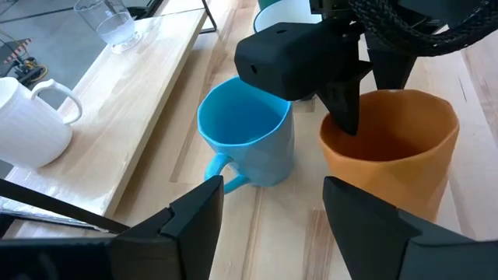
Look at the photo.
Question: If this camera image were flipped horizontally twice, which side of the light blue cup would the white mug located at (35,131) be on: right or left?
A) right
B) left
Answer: B

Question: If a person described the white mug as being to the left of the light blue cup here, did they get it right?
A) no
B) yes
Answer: B

